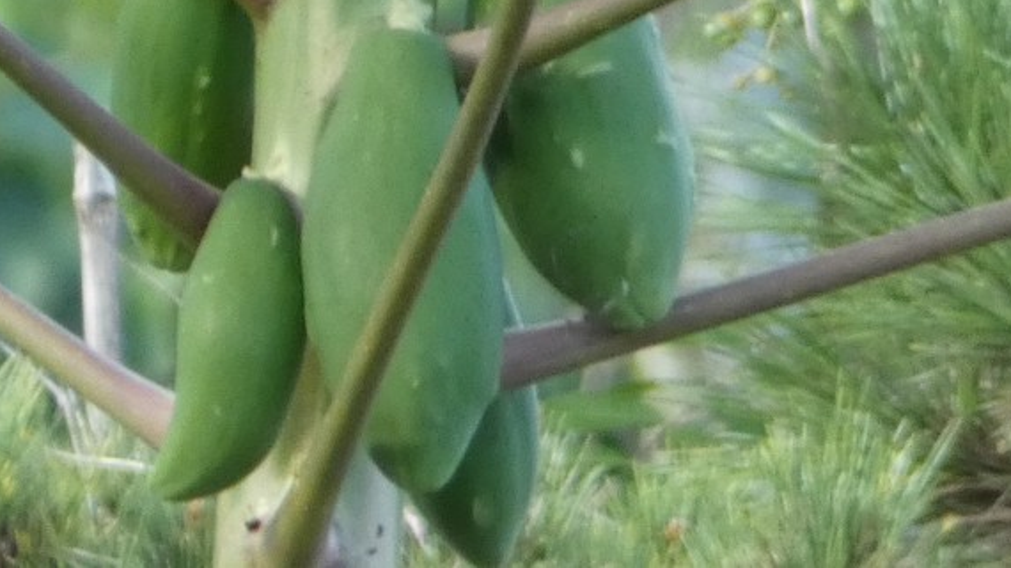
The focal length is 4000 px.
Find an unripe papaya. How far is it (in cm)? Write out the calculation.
Pixel: (368, 238)
Edge pixels: (373, 34), (431, 485)
Size in pixels = √((431 - 373)² + (485 - 34)²) = 455 px
Physical size ≈ 21.7 cm
Depth = focal length × physical size / size in pixels = 4000 × 21.7 / 455 = 190.8 cm
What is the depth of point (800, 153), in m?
2.37
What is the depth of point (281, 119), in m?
2.03
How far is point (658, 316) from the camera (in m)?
1.96
